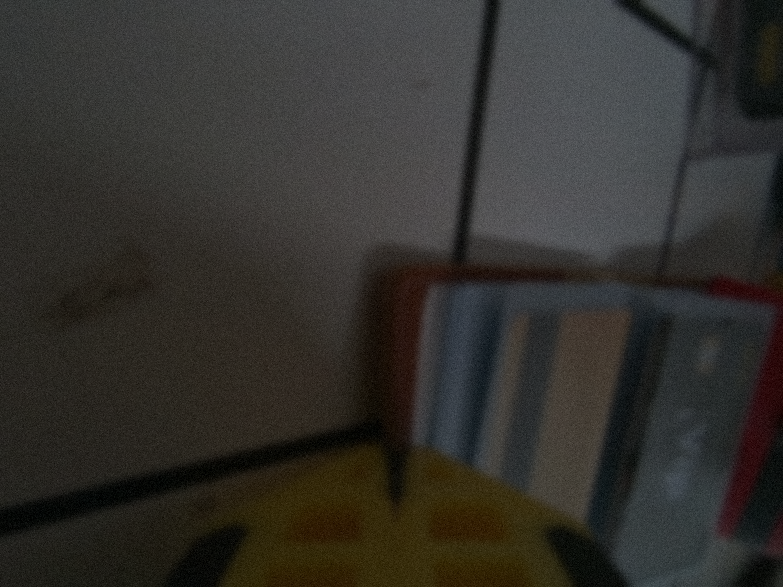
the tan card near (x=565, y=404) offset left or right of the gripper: 4.0 cm to the right
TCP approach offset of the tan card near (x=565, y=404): 2.2 cm
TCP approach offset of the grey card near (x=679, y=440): 4.1 cm
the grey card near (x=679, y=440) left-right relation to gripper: right
